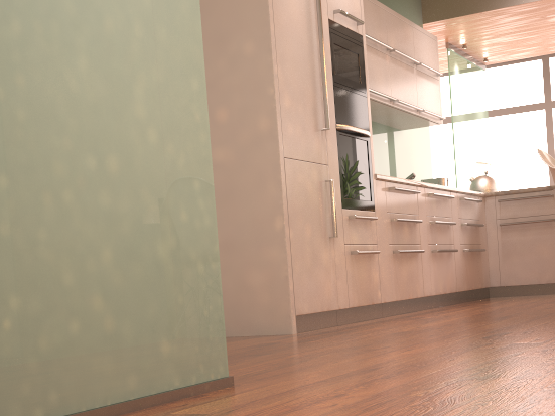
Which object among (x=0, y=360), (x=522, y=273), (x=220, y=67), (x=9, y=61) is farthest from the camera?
(x=522, y=273)

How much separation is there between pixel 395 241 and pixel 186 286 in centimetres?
361

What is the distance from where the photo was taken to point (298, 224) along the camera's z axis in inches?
183

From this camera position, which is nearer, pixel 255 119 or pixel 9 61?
pixel 9 61

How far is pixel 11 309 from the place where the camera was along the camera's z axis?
179cm

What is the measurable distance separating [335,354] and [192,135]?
1.13 m

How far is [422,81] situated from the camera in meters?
7.42

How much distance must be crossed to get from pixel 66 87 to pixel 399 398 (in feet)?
3.26

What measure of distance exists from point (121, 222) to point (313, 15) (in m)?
3.18

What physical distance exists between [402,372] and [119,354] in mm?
817

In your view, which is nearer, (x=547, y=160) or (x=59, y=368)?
(x=59, y=368)

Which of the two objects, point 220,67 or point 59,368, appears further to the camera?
point 220,67

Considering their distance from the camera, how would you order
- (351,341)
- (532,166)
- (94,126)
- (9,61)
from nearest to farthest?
(9,61) → (94,126) → (351,341) → (532,166)

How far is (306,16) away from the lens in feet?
16.3

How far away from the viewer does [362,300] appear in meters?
5.23

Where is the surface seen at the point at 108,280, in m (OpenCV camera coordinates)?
(-0.38, 0.17, 2.04)

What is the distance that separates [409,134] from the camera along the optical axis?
811 cm

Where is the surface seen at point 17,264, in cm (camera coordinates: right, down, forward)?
(-52, 12, 182)

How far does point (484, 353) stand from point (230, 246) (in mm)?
2117

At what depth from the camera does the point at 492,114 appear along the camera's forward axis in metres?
12.8

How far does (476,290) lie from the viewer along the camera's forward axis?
284 inches

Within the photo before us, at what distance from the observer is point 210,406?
2.04 meters

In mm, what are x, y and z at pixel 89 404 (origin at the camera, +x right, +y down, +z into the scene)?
(-412, 429, 1938)
